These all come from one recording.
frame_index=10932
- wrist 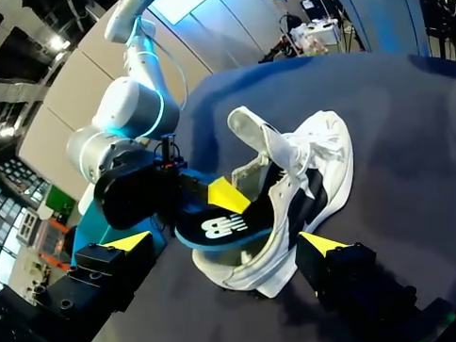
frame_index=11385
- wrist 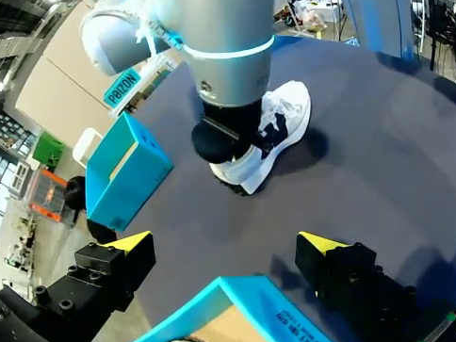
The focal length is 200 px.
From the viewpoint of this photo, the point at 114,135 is 76cm away.
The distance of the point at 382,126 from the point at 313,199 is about 22cm.
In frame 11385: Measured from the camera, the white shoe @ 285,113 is 38cm away.
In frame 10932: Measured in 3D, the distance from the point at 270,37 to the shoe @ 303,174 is 285cm.
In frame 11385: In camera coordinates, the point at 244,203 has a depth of 41cm.
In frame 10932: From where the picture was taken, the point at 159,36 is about 167cm away.
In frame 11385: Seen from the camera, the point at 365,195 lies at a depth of 29cm.
